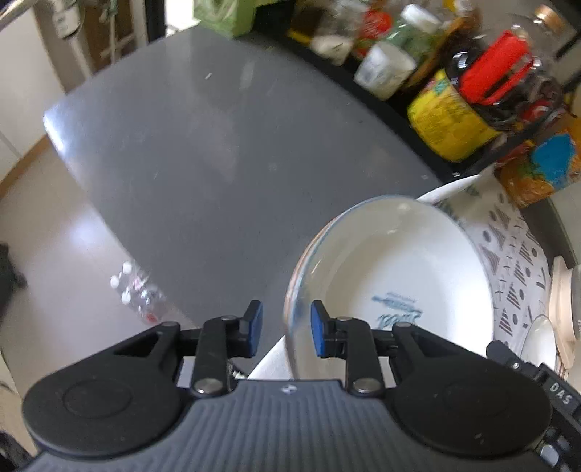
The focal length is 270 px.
The scene depth at point [167, 186] is 21.3cm.
Point [508, 286] sits 27.9cm from the camera.
In camera coordinates, point [348, 60] has a depth of 29.2cm.
Point [434, 277] appears at a camera distance of 22.9cm.
Looking through the camera, point [406, 181] is about 27.7cm away.
